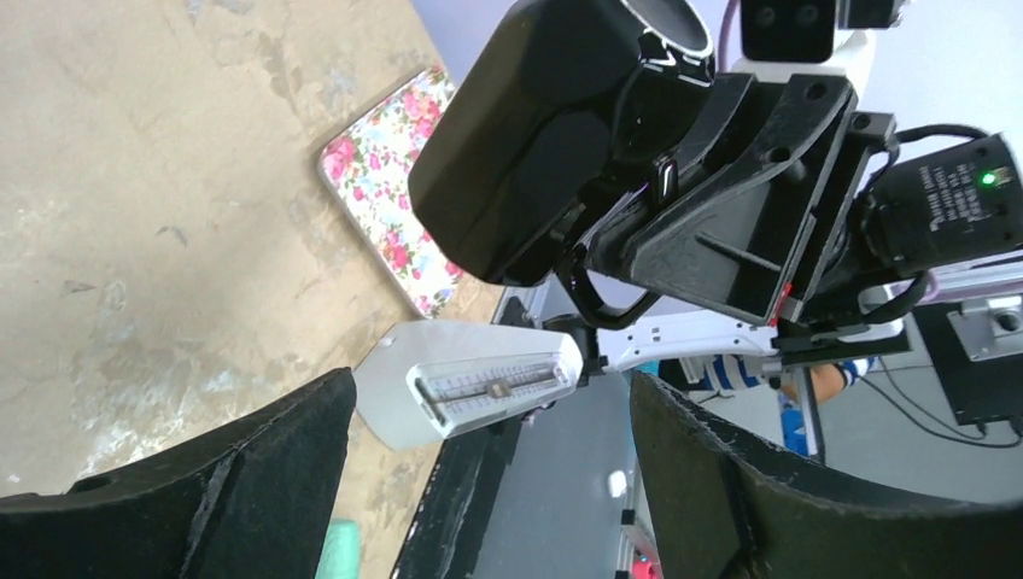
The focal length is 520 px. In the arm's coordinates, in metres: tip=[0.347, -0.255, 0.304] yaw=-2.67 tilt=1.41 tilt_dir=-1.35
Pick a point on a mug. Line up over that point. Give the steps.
Mug: at (543, 133)
Spot straight below the gripper: (72, 450)
Error right in the picture ≈ -0.008 m (as if seen from straight overhead; perspective puts the point's pixel right of the landing spot)
Error up in the picture ≈ 0.072 m
Picture right, in the arm's axes = (cos(yaw), sin(yaw)) = (cos(-2.67), sin(-2.67)) = (-0.891, -0.454)
Picture up, in the arm's axes = (-sin(yaw), cos(yaw)) = (0.454, -0.891)
Move = error right × picture right + error up × picture up = -0.008 × (-0.891, -0.454) + 0.072 × (0.454, -0.891) = (0.040, -0.061) m
New position = tip + move = (0.347, -0.255) + (0.040, -0.061) = (0.387, -0.316) m
Length of the move = √(0.040² + (-0.061)²) = 0.073 m
Lined up before moving (within 0.02 m)? 0.073 ≥ 0.02, so no
